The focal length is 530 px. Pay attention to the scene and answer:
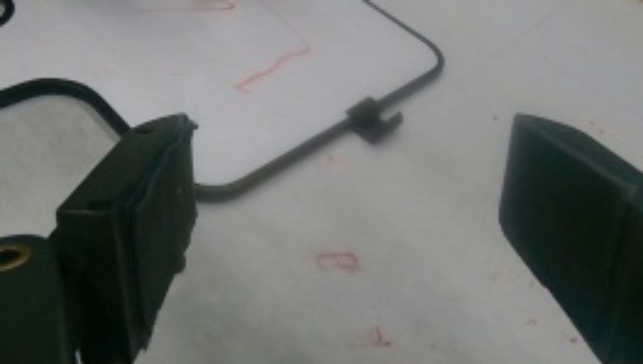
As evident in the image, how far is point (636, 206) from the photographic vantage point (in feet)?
0.24

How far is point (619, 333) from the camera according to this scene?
0.08 meters

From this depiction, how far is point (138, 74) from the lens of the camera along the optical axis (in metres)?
0.21

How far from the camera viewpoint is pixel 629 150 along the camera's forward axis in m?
0.26

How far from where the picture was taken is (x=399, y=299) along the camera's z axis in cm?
17.4

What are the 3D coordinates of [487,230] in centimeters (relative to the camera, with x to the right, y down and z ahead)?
(6.2, 1.8, 20.2)

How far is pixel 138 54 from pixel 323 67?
81mm

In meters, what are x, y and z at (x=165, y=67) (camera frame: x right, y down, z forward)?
(-0.065, -0.047, 0.214)

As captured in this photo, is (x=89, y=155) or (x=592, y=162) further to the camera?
(x=89, y=155)

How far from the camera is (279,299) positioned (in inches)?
6.46

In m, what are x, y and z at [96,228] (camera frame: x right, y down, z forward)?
(-0.029, 0.006, 0.067)

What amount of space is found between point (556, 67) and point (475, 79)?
0.06 metres

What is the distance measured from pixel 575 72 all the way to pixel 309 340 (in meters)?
0.23

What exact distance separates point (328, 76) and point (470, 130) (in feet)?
0.22

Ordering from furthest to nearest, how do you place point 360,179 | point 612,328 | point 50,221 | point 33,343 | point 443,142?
1. point 443,142
2. point 360,179
3. point 50,221
4. point 612,328
5. point 33,343

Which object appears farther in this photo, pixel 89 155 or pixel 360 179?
pixel 360 179

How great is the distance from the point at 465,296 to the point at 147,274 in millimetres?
129

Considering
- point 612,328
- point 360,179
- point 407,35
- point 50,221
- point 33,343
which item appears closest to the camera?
point 33,343

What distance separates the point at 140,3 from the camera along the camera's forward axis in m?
0.24

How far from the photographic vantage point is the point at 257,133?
0.662 ft

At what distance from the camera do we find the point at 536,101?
266mm

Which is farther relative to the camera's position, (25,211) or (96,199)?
(25,211)

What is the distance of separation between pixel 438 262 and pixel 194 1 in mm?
166
